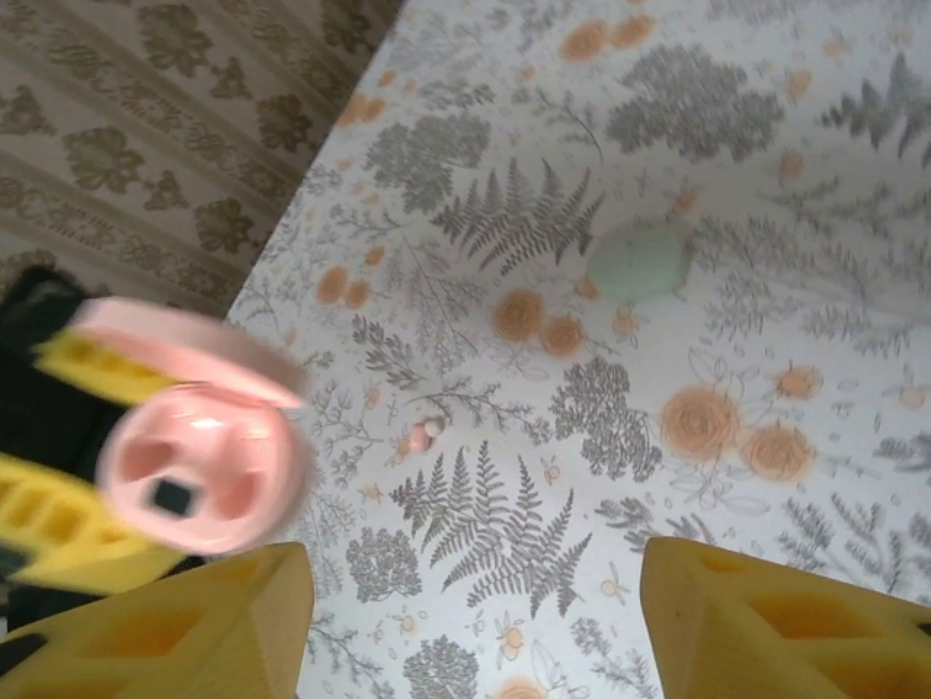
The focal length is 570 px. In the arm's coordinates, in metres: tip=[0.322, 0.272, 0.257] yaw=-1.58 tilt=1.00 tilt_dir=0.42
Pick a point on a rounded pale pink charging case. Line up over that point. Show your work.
Rounded pale pink charging case: pixel (201, 466)
Going straight down, the gripper lands at: (747, 589)
Offset right in the image ≈ -0.085 m
Offset up in the image ≈ 0.028 m
Image right, in the arm's axes = (cos(yaw), sin(yaw)) = (cos(-1.58), sin(-1.58)) = (-0.009, -1.000)
Image up, in the arm's axes = (-sin(yaw), cos(yaw)) = (1.000, -0.009)
Move = offset right × image right + offset up × image up = -0.085 × (-0.009, -1.000) + 0.028 × (1.000, -0.009) = (0.029, 0.085) m
Goal = tip + move = (0.322, 0.272) + (0.029, 0.085) = (0.351, 0.357) m
Length of the move = √(0.029² + 0.085²) = 0.090 m
Already lined up (within 0.02 m)? 0.090 ≥ 0.02, so no
